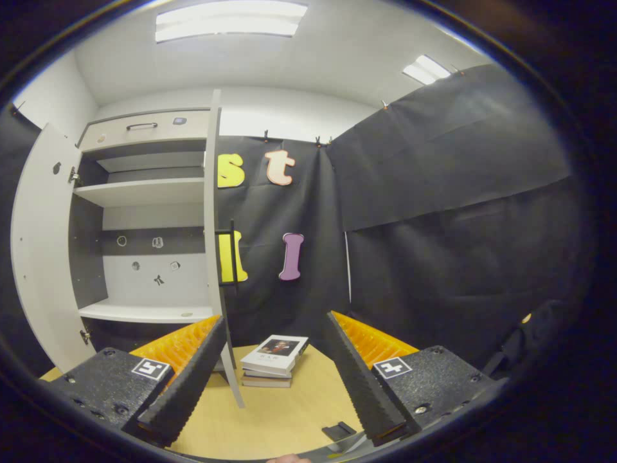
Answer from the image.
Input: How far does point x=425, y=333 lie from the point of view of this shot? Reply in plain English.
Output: Looks like 75.8 cm.
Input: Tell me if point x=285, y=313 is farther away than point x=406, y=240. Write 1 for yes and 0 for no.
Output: 1
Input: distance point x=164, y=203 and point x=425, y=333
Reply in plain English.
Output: Close to 132.7 cm.
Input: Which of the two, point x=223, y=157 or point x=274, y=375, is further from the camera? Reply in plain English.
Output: Point x=223, y=157 is farther.
